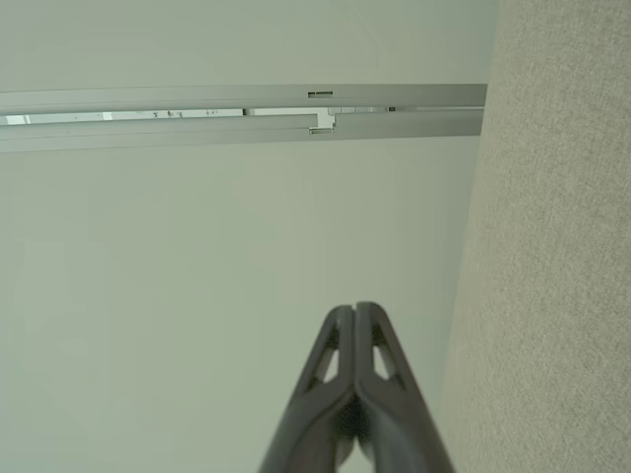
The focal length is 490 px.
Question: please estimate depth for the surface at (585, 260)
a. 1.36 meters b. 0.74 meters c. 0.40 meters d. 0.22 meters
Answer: d

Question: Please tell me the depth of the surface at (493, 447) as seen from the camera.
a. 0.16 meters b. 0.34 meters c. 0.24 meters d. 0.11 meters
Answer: b

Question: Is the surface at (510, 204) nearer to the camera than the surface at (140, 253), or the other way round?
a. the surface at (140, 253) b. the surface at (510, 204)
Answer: b

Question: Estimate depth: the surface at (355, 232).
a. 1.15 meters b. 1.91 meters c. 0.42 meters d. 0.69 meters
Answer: d

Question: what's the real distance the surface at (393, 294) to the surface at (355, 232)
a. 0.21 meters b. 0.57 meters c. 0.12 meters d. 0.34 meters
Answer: c

